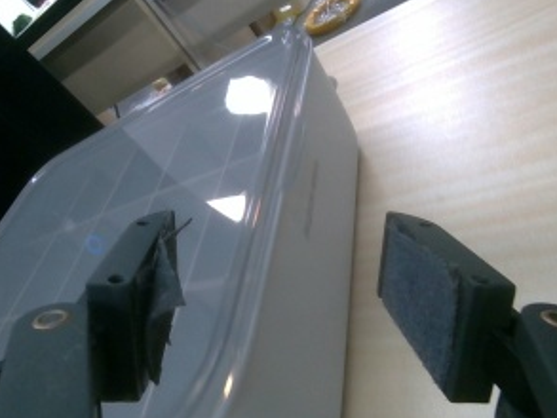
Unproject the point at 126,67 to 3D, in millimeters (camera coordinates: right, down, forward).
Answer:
(-527, -491, 1389)

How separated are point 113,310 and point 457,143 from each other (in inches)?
8.59

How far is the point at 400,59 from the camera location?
1.022ft

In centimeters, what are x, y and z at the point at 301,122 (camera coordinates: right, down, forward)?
(1.0, -4.0, 19.3)

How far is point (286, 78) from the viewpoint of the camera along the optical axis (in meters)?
0.212

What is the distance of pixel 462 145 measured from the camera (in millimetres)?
236

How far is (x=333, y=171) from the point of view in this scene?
22.6 cm

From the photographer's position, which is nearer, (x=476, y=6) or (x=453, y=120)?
(x=453, y=120)

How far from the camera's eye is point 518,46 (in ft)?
0.843

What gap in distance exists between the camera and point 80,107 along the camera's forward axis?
1.385 meters

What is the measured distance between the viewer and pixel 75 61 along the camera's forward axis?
1395mm

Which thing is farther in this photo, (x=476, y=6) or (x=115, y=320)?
(x=476, y=6)

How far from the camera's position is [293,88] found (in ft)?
0.676

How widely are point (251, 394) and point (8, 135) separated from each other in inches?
62.17

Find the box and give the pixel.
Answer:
(172, 192)

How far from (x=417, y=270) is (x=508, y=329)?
0.065 feet

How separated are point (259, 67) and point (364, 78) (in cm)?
9.3

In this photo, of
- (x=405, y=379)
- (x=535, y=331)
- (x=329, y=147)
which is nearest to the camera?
(x=535, y=331)
